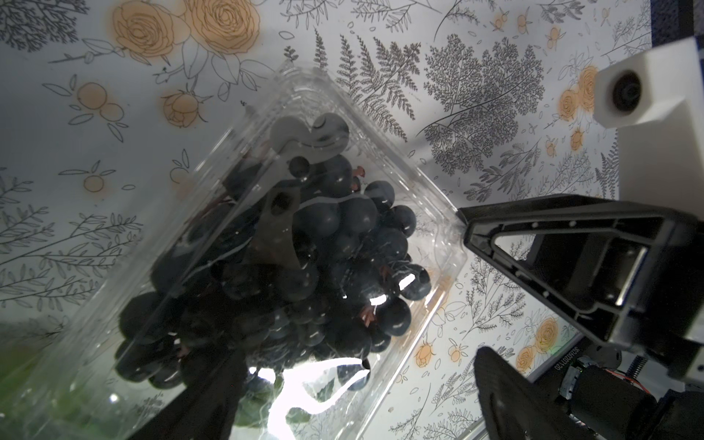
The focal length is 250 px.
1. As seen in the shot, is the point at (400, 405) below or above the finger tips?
Below.
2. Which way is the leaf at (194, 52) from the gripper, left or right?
Left.
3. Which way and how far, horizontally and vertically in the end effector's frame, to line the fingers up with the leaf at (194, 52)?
Left 92 millimeters, up 104 millimeters.
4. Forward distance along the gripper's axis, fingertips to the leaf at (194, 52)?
104 millimeters.
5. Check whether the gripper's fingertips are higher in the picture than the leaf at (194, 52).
No.
